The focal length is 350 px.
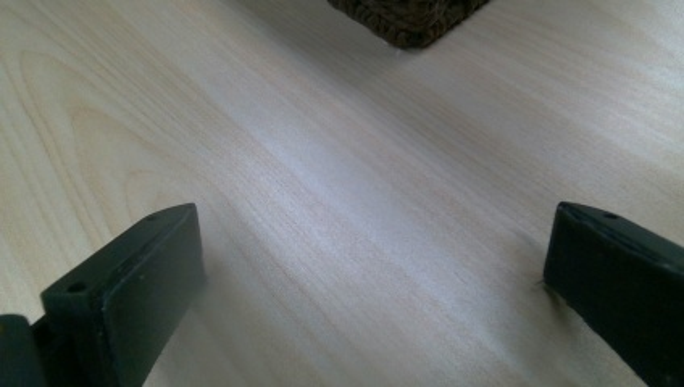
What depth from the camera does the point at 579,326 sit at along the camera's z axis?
3.44 inches

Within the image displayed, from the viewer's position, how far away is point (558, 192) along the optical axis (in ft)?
0.341

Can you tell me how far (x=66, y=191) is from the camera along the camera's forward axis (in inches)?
4.23

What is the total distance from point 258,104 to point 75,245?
0.229 ft

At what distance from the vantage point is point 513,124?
115 mm

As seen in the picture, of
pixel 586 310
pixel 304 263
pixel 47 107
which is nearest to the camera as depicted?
pixel 586 310

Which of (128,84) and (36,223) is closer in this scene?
(36,223)

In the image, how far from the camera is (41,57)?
13.4 cm

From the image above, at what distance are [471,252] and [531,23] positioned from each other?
100 mm

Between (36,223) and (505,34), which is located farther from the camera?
(505,34)

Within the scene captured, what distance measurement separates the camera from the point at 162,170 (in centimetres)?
11.0

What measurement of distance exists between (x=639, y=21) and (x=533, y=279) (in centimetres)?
11.9

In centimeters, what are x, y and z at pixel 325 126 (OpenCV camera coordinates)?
(-0.5, -2.3, 11.6)

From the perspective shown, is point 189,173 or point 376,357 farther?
point 189,173

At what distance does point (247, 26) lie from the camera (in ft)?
0.457

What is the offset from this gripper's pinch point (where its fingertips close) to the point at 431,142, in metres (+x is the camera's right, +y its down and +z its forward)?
(0.020, -0.025, 0.000)

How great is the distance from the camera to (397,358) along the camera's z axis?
0.085m

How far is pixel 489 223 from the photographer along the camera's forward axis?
0.328 feet

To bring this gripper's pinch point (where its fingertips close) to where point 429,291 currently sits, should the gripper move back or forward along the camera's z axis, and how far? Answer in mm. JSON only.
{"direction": "back", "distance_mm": 20}

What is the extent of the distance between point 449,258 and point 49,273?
11.0cm

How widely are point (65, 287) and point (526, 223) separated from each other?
10.6cm

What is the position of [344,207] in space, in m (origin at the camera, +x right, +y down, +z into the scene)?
(0.001, 0.004, 0.103)

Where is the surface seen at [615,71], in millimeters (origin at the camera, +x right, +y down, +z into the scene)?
(99, -44, 125)

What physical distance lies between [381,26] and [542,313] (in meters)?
0.110

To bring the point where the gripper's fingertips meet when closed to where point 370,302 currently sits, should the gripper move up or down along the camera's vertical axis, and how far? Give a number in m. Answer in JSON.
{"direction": "down", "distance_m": 0.020}

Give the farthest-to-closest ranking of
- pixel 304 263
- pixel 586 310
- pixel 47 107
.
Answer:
pixel 47 107
pixel 304 263
pixel 586 310

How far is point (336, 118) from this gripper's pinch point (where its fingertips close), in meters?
0.036
